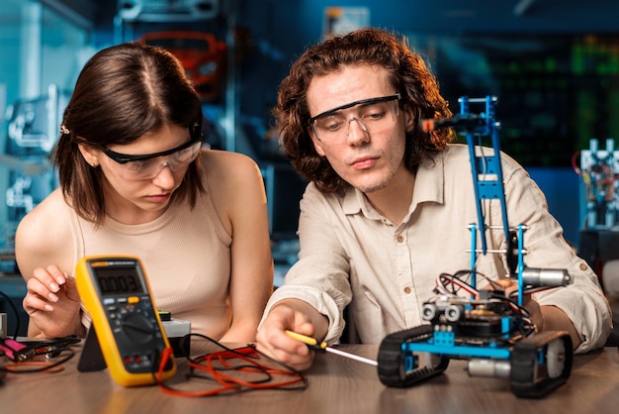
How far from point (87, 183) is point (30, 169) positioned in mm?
3547

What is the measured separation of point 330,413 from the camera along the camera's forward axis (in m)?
1.04

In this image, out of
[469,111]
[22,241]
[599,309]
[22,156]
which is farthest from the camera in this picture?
[22,156]

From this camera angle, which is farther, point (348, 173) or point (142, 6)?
point (142, 6)

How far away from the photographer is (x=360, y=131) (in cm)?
161

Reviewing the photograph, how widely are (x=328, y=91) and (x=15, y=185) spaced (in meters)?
4.28

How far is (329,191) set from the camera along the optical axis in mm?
1859

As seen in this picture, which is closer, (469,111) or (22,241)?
(469,111)

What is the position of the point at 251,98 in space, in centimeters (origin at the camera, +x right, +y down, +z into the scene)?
(-45, -83, 612)

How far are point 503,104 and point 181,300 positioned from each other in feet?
15.1

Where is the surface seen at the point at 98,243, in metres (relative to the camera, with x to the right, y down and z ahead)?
(-0.48, 0.08, 1.79)

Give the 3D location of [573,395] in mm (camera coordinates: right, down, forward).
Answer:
(371, 265, 1117)

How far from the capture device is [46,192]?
18.4 feet

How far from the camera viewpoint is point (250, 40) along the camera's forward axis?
239 inches

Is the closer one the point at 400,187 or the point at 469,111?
the point at 469,111

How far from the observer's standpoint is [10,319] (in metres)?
2.53

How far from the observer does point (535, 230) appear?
5.29 feet

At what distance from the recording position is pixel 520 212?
1.64 m

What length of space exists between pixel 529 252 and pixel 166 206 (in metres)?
0.83

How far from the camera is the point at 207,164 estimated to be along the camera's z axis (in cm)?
191

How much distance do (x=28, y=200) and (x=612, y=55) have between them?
4347 mm

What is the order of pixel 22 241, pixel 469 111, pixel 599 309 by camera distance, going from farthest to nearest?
1. pixel 22 241
2. pixel 599 309
3. pixel 469 111

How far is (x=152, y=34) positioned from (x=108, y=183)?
445cm
